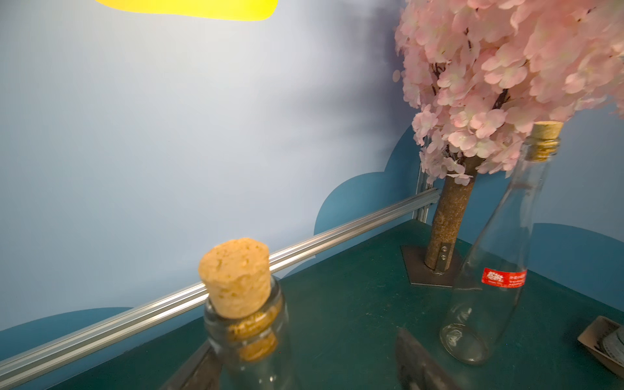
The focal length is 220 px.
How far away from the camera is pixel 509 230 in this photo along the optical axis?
26.4cm

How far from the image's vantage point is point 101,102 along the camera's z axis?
298mm

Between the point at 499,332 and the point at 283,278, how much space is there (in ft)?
1.35

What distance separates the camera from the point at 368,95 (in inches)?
20.05

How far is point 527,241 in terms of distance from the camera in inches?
10.33

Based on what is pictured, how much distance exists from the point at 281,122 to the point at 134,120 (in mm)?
235

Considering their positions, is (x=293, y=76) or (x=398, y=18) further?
(x=398, y=18)

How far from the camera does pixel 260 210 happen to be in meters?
0.48

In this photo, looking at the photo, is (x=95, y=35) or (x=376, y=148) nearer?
(x=95, y=35)

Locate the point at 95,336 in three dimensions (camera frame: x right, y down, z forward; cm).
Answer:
(-34.3, 18.7, 35.0)

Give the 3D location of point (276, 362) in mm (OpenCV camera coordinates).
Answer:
(-12, 52, 81)

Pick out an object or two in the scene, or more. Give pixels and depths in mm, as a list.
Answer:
- bottle (247,341): 71 mm

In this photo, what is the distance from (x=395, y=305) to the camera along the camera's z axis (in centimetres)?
45.6

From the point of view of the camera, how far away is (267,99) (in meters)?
0.41

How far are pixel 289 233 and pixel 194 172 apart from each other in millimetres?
246

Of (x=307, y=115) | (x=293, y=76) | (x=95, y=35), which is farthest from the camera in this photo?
(x=307, y=115)

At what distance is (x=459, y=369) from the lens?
0.35m

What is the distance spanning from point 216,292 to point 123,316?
0.45 m
